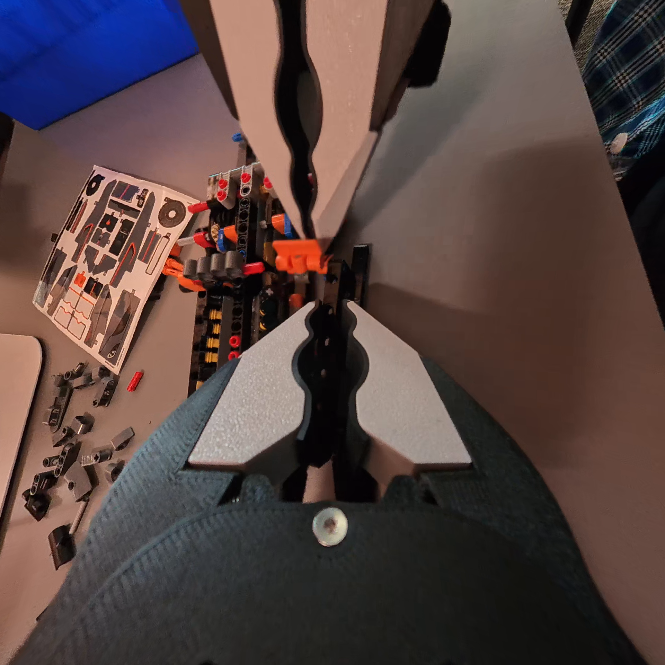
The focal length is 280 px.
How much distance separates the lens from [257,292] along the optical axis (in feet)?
0.514

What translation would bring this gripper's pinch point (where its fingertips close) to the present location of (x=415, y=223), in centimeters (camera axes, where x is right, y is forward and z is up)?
(4.7, 0.7, 4.6)

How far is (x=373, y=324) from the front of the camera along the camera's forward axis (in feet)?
0.367

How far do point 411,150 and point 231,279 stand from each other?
0.431ft

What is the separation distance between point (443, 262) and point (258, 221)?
10.7cm

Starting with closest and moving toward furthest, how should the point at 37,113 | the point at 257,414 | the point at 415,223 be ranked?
the point at 257,414
the point at 415,223
the point at 37,113

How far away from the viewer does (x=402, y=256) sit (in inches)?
6.22

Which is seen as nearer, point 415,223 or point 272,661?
point 272,661

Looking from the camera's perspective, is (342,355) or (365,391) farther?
(342,355)

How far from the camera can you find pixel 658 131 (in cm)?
14.1

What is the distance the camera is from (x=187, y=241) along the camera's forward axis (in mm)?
207

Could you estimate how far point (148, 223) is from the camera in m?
0.228

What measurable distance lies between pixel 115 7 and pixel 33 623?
472 millimetres

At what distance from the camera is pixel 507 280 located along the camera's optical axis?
13.7cm

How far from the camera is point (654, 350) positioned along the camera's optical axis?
11.4cm

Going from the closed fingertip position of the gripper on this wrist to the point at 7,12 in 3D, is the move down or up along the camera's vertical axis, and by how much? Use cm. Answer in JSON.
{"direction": "up", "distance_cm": 24.5}

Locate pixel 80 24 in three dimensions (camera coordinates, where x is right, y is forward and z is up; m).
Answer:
(-0.213, 0.236, 0.260)

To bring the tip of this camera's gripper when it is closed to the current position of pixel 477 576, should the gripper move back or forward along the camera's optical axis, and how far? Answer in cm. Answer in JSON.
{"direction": "back", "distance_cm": 10.8}

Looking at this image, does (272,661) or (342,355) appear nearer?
(272,661)

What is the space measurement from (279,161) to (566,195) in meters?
0.137

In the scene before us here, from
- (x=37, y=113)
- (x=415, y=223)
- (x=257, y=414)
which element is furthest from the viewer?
(x=37, y=113)

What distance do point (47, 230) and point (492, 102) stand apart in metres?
0.416

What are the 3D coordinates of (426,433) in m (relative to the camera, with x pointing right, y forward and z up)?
(0.024, 0.070, -0.025)

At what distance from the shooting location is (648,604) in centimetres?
10.1

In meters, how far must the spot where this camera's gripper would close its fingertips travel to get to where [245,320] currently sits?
0.047

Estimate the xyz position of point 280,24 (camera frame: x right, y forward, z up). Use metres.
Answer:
(-0.017, 0.091, 0.100)
